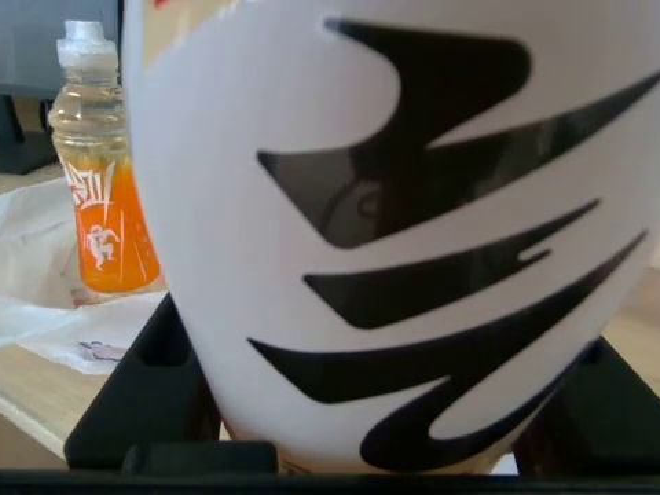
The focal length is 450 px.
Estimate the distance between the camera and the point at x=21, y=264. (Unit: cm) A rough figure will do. 39 centimetres
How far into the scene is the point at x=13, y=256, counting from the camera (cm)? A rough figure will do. 39 centimetres
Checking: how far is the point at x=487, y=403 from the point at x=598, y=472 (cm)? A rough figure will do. 2 centimetres
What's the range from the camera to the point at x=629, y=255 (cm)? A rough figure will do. 6 centimetres
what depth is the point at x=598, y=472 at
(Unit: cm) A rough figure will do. 7 centimetres
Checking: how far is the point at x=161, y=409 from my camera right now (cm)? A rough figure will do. 7 centimetres
